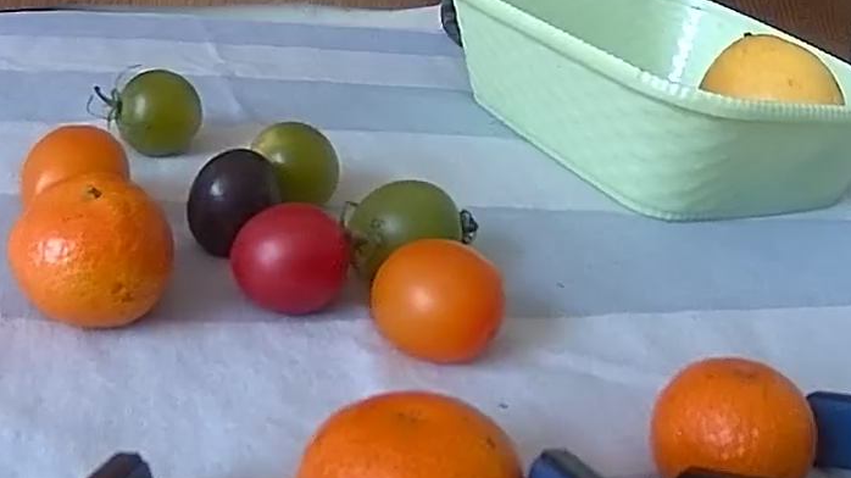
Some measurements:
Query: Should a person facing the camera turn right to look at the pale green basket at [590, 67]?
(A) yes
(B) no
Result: (B) no
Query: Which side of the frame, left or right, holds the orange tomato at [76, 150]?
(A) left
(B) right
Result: (A) left
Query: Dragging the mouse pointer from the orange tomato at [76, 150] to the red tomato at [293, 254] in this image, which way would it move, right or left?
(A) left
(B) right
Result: (B) right
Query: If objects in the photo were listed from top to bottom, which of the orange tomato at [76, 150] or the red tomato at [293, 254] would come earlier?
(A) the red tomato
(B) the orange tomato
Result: (B) the orange tomato
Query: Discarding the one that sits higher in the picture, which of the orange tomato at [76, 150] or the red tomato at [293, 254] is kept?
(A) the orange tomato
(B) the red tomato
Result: (B) the red tomato
